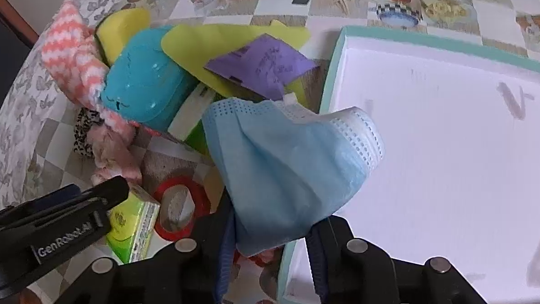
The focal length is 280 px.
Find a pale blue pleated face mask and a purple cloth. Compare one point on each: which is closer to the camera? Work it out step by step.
Pale blue pleated face mask: pixel (289, 165), depth ≈ 10.3 cm
Purple cloth: pixel (266, 64), depth ≈ 20.0 cm
Compare the depths: 10.3 < 20.0
Closer to the camera: pale blue pleated face mask
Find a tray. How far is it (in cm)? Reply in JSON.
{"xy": [488, 177], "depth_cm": 17.1}
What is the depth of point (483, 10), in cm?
23.7
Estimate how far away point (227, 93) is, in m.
0.20
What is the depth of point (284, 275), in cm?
16.5
